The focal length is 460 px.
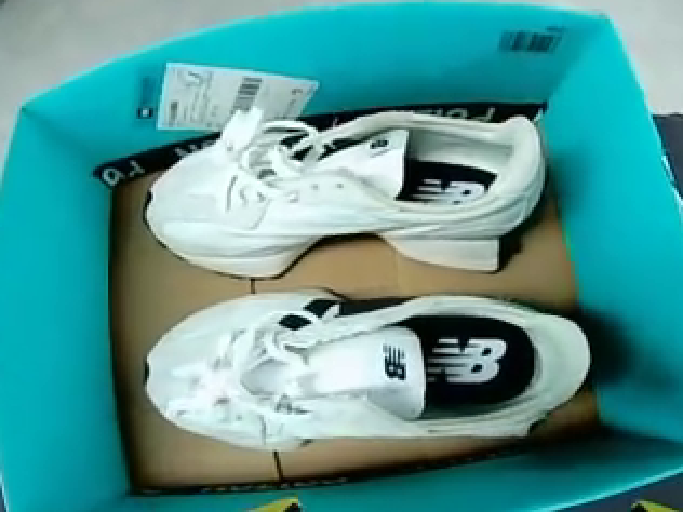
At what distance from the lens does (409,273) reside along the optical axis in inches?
13.56

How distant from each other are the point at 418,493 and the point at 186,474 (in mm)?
198

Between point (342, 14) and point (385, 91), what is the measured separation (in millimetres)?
89

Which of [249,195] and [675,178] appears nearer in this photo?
[249,195]

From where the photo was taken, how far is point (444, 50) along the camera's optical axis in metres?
0.281

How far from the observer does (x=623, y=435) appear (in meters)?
0.246

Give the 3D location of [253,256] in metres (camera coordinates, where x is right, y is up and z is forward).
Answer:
(-0.064, 0.002, 0.329)

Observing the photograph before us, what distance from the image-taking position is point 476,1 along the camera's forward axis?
23.8cm

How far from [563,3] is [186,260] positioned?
1666 millimetres

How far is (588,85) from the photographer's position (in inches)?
10.44

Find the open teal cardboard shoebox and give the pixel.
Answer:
(29, 355)

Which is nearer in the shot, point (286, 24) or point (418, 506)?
point (418, 506)

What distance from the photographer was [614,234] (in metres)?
0.256

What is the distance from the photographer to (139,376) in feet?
1.135

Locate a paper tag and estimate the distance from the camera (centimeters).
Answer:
(204, 96), 30.3 centimeters

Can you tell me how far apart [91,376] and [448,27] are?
0.351 metres

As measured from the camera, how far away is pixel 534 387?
0.265 metres

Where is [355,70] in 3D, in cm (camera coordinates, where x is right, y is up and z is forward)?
(0.3, 12.9, 30.0)

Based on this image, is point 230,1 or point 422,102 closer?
point 422,102
